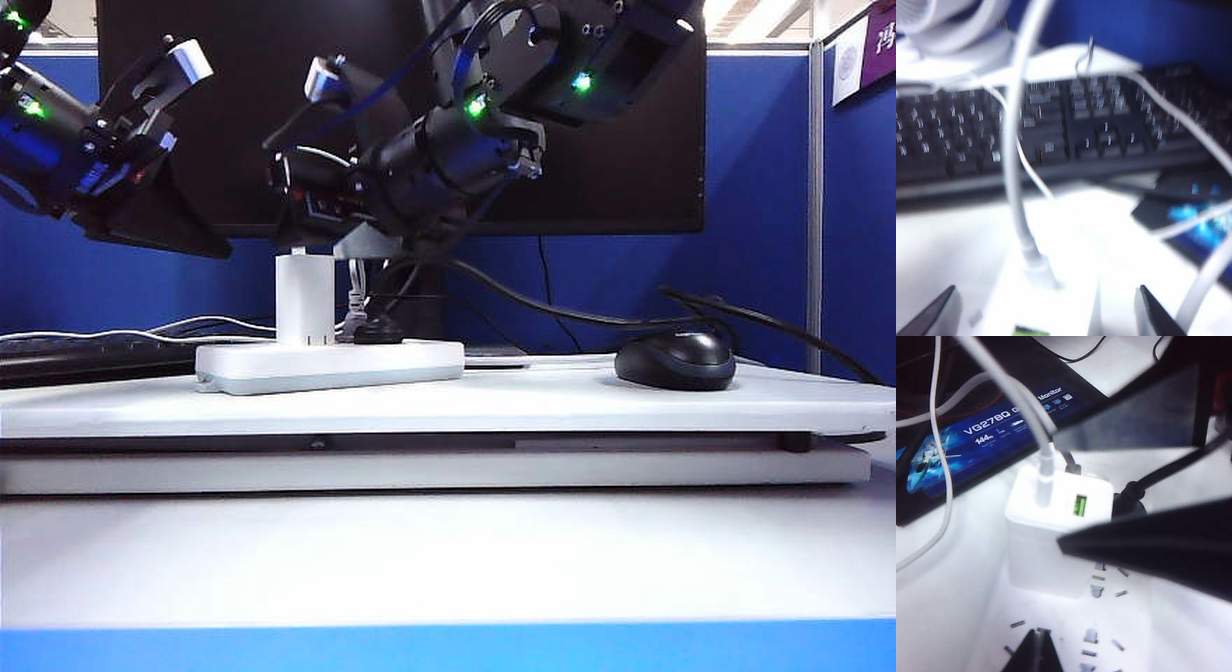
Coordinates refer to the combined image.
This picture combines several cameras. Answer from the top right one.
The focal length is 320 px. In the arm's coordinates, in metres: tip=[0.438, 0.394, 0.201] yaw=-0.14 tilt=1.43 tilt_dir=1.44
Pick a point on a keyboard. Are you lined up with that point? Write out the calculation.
Keyboard: at (1025, 133)
Where the gripper would land if lowered vertically: (1051, 311)
Offset right in the image ≈ -0.044 m
Offset up in the image ≈ 0.184 m
Image right, in the arm's axes = (cos(yaw), sin(yaw)) = (cos(-0.14), sin(-0.14)) = (0.990, -0.140)
Image up, in the arm's axes = (-sin(yaw), cos(yaw)) = (0.140, 0.990)
Move = offset right * image right + offset up * image up = -0.044 * (0.990, -0.140) + 0.184 * (0.140, 0.990) = (-0.018, 0.188) m
Target = tip + move = (0.438, 0.394) + (-0.018, 0.188) = (0.420, 0.582) m
Length of the move = sqrt((-0.018)^2 + 0.188^2) = 0.189 m
Lined up (within 0.02 m)? 0.189 >= 0.02, so no
